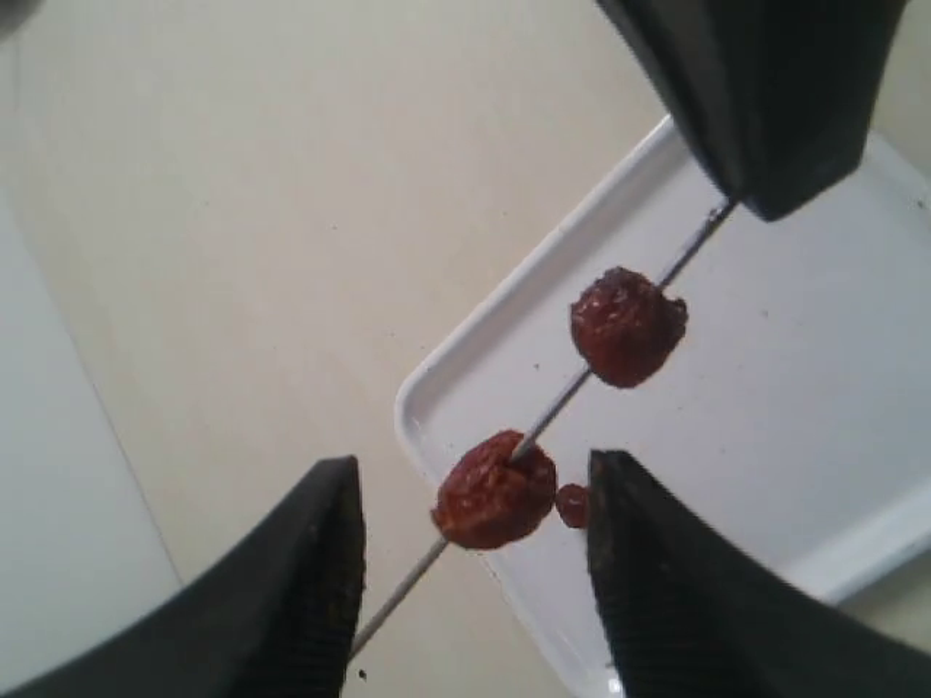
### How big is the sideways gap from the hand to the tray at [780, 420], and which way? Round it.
Right by 13 cm

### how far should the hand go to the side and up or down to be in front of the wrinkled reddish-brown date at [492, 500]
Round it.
Right by 0 cm, up by 1 cm

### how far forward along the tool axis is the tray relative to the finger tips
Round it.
17 cm

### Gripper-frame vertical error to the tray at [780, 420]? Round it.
Down by 8 cm

